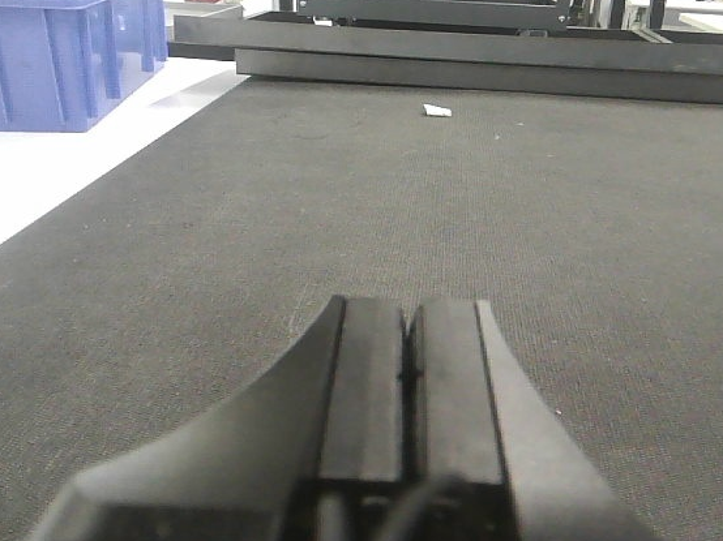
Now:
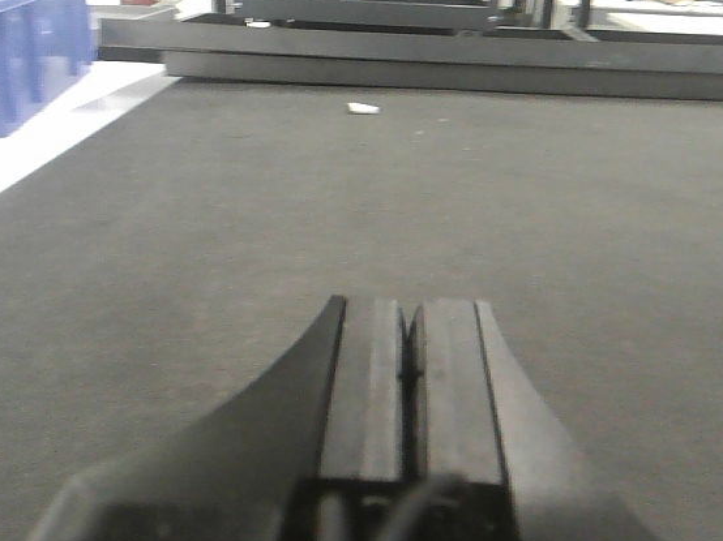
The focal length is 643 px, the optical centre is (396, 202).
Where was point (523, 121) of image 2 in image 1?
[606, 127]
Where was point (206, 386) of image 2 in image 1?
hidden
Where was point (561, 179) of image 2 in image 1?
[654, 190]
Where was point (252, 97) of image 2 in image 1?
[323, 96]
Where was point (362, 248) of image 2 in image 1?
[450, 260]
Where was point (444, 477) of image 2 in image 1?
on the gripper
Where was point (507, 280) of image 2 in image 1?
[609, 302]
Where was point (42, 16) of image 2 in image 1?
[121, 12]
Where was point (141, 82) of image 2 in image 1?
[212, 80]
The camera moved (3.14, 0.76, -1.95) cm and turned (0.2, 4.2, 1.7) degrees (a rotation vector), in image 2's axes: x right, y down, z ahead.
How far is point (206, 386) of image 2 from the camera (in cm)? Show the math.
In image 1: hidden, so can't triangulate
Estimated depth ~ 32.5 cm
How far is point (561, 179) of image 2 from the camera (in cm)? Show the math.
In image 1: (654, 190)
Lens distortion: small
With the camera's turn undone = (654, 190) rotated by (-0.2, -4.2, -1.7) degrees = (600, 186)
Shift in x = 600 - 561 = 39 px
Pixels from centre = 600 - 396 = 204 px
Depth = (focal length * move right - pixels from centre * move ahead) / shift = (643 * 3.14 - 204 * (-1.95)) / 39 = (2019.02 - (-397.8)) / 39 = 2416.82 / 39 = 62.0 cm
